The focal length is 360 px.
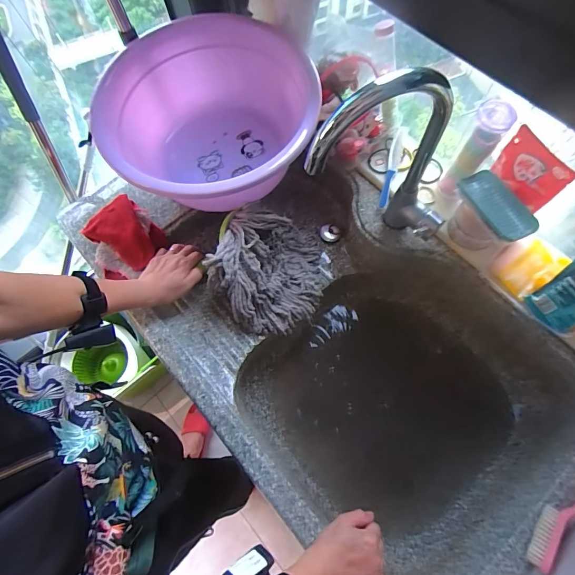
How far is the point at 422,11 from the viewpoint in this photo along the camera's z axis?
1.585ft

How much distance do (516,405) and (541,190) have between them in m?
0.418

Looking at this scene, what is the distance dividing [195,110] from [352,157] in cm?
35.3

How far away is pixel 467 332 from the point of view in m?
0.768

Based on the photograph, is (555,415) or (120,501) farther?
(555,415)

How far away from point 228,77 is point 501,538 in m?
0.944

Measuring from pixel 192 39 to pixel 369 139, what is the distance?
1.284ft

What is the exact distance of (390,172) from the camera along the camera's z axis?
2.315ft

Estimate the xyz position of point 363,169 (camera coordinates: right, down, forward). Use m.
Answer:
(0.153, -0.236, 0.721)

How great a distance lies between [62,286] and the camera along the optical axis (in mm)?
488

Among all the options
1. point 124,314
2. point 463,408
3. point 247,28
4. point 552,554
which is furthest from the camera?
point 124,314

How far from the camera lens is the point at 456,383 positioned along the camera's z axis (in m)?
0.775

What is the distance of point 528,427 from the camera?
2.249ft

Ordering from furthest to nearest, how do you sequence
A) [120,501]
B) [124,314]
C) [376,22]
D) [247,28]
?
[124,314] → [247,28] → [376,22] → [120,501]

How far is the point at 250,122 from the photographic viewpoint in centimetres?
78.6

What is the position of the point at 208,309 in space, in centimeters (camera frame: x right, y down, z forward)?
(-15.2, 4.2, 68.9)

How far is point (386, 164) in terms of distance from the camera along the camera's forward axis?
72.9 centimetres

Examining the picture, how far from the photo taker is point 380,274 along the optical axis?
0.773 m

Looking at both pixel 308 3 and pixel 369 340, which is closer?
pixel 308 3

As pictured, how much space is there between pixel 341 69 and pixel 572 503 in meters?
0.805

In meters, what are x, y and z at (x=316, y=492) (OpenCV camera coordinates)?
(0.054, 0.387, 0.681)

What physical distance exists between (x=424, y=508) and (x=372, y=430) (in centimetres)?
16.5

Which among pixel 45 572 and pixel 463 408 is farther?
pixel 463 408
